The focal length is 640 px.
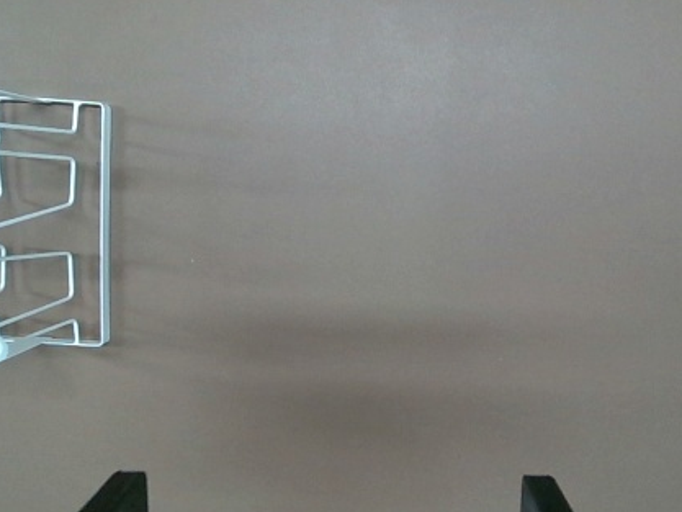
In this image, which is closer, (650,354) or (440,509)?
(650,354)

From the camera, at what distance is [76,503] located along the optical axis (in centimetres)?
65.2

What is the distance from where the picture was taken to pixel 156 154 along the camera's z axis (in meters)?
0.593

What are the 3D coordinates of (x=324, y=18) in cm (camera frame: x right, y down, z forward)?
(-1.4, -21.1, 56.0)

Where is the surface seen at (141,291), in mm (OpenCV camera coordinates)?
(-189, 34, 613)

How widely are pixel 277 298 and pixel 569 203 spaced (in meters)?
0.283

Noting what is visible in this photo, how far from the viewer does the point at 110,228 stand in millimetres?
607

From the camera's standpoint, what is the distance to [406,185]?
1.882 feet

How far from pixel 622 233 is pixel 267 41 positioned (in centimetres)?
36.4

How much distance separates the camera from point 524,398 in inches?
23.25

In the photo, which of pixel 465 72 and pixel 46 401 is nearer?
pixel 465 72

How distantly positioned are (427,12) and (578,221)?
0.756ft

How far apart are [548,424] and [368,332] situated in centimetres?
19.2

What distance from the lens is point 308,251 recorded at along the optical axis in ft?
1.940

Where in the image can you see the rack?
(28, 229)

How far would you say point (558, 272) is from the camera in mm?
571

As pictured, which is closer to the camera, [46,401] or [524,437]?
[524,437]

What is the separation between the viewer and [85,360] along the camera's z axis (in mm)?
629
